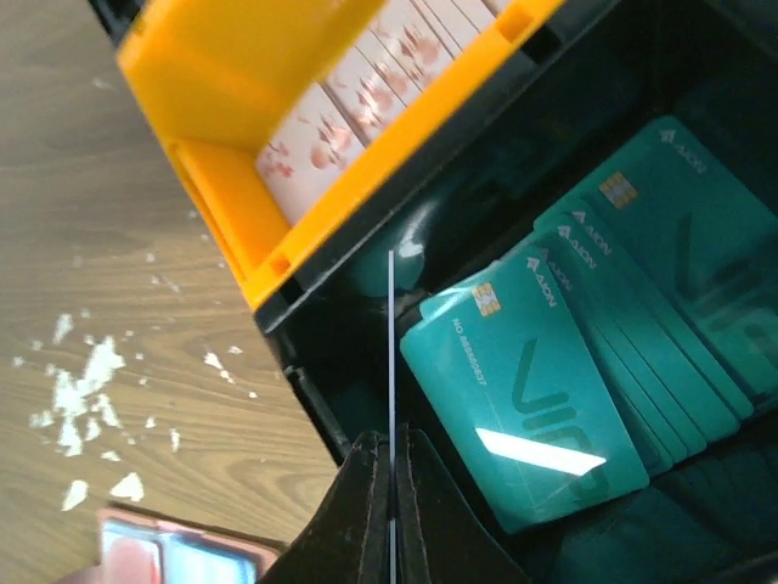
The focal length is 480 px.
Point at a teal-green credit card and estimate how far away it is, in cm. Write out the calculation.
Pixel: (499, 358)
Edge pixels: (467, 295), (575, 510)
Apparent span = √((575 − 467)² + (510 − 295)²) = 241 px
Actual span ≈ 8.3 cm
Depth = focal length × actual span ÷ apparent span = 480 × 8.3 ÷ 241 = 16.5 cm
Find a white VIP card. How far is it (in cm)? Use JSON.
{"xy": [314, 146], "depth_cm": 21.9}
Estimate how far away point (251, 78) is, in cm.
20.6
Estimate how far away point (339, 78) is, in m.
0.21
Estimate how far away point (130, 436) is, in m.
0.30
